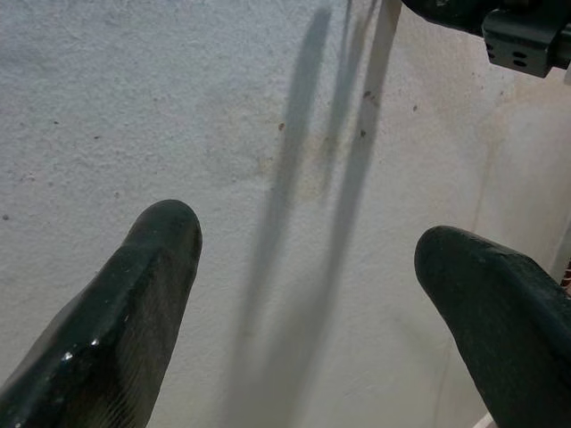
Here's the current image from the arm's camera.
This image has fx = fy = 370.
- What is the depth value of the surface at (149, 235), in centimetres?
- Close to 7.8 centimetres.
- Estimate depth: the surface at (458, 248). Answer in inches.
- That's 3.3 inches.
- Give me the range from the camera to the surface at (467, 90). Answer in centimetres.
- I'd estimate 27.3 centimetres.
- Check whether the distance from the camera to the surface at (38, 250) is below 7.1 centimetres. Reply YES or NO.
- NO.
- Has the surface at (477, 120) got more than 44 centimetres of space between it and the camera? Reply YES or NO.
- NO.
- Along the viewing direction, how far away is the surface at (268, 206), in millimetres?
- 215 millimetres from the camera.
